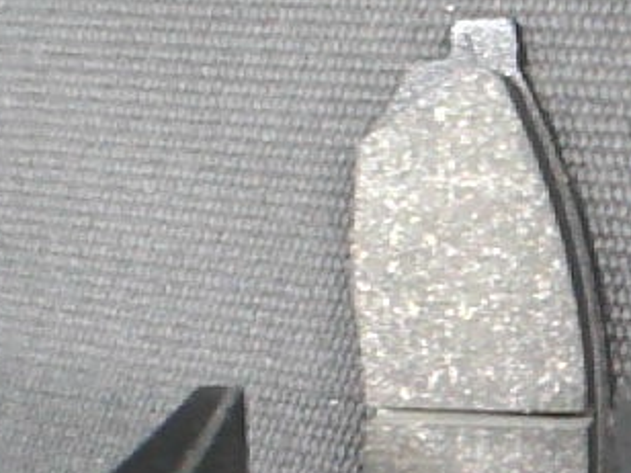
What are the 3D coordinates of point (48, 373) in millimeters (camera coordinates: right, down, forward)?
(-48, 25, 193)

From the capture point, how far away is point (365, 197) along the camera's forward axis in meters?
0.15

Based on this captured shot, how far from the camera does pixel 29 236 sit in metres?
0.19

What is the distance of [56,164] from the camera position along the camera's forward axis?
0.19 metres

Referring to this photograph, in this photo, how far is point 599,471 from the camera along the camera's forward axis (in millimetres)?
139

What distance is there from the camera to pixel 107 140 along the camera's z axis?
186mm

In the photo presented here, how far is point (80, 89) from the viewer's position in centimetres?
18.8

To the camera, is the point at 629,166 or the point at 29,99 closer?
the point at 629,166

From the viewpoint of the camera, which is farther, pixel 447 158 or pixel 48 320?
pixel 48 320

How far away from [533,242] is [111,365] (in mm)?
84

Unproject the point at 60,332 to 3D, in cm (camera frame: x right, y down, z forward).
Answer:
(-4.6, 1.7, 19.1)

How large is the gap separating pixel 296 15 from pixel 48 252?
6.4cm

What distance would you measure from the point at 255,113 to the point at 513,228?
0.05m

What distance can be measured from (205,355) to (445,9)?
0.07 metres

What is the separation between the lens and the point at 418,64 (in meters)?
0.15

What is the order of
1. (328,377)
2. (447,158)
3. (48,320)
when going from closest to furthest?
(447,158) → (328,377) → (48,320)

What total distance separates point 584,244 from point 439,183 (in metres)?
0.02

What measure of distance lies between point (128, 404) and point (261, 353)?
2.8cm

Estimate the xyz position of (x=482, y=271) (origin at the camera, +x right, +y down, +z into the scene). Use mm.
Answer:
(24, 5, 143)

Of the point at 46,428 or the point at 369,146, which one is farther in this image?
the point at 46,428

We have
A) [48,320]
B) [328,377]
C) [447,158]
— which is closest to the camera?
[447,158]

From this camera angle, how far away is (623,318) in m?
0.15

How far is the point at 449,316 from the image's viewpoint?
0.477 feet
